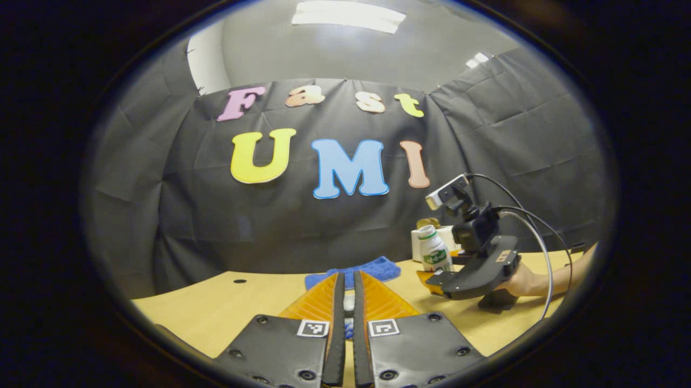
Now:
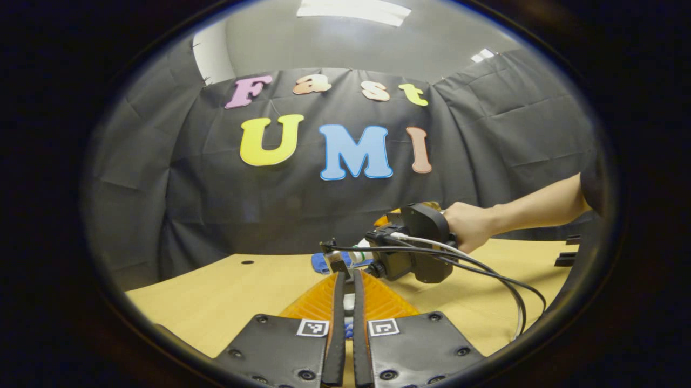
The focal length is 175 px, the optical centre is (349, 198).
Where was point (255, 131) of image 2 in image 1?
[246, 146]
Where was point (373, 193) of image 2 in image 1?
[369, 211]
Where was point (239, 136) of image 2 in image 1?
[230, 151]
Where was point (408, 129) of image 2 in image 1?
[402, 143]
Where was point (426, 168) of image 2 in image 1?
[424, 183]
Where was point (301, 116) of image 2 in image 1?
[293, 130]
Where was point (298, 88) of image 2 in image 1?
[291, 100]
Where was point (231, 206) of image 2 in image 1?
[223, 224]
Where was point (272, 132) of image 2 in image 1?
[263, 148]
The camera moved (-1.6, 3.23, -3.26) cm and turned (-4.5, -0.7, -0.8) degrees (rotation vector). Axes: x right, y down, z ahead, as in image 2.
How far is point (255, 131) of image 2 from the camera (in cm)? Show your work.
Match in image 1: (246, 146)
Lens distortion: too large to triangulate
Estimated depth ≈ 74.0 cm
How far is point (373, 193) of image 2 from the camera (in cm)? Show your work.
Match in image 1: (369, 211)
Lens distortion: small
With the camera's turn undone = (369, 211) rotated by (4.5, 0.7, 0.8) degrees = (371, 198)
Shift in y = 198 − 193 = 5 px, too small to triangulate
Estimated depth ≈ 84.3 cm
